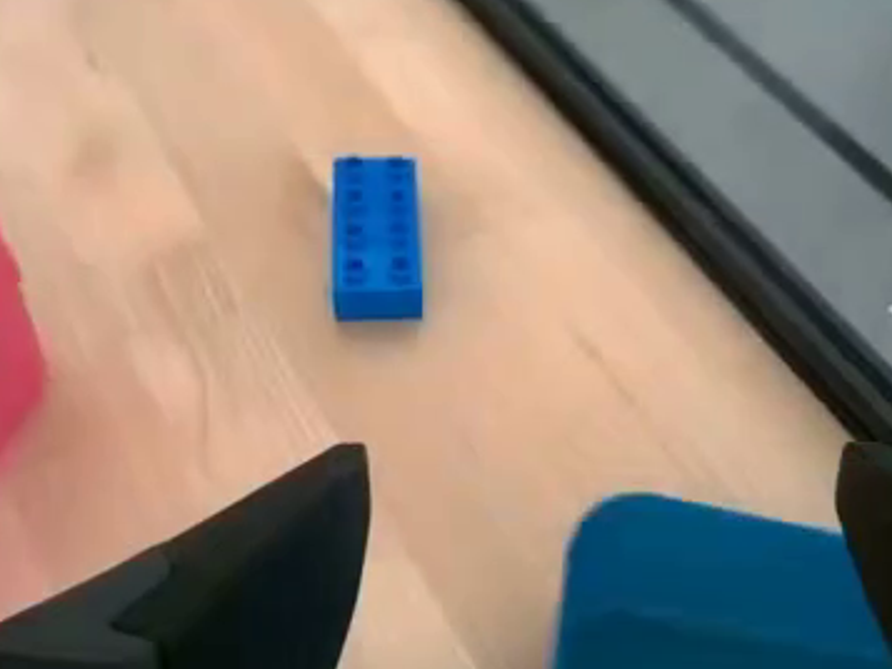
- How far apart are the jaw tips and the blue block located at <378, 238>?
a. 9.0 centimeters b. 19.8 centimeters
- b
